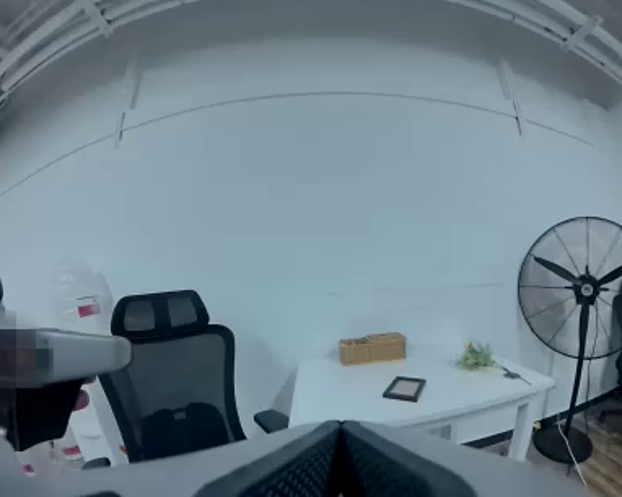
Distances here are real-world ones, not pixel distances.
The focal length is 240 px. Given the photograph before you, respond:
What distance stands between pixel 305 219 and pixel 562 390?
6.561 ft

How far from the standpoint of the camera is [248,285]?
3.777ft

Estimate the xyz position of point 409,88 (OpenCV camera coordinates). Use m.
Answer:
(0.511, -0.909, 1.222)

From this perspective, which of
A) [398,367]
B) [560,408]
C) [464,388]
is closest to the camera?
[464,388]

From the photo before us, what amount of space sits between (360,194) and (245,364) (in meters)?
0.993

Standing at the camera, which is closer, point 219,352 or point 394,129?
point 219,352

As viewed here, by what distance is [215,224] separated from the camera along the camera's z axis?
1.192 m

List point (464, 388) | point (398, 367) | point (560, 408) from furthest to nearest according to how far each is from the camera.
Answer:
point (560, 408) → point (398, 367) → point (464, 388)

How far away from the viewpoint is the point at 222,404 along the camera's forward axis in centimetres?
80.9

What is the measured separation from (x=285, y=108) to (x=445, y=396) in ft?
4.710

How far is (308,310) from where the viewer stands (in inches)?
44.17

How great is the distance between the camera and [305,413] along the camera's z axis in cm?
58.3

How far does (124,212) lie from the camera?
123.5 cm

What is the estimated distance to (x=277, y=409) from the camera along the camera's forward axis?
107.5 cm

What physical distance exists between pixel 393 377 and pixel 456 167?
43.13 inches

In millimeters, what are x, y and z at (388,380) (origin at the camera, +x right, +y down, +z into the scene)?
(257, 444, 726)

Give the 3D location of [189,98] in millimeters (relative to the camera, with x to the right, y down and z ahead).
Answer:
(-688, -851, 1281)

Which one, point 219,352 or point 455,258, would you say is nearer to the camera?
point 219,352

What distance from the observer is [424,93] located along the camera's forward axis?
121.5 centimetres

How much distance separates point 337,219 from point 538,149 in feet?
4.491

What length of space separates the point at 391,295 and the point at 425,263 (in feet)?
0.775

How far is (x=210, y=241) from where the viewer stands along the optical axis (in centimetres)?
118.4
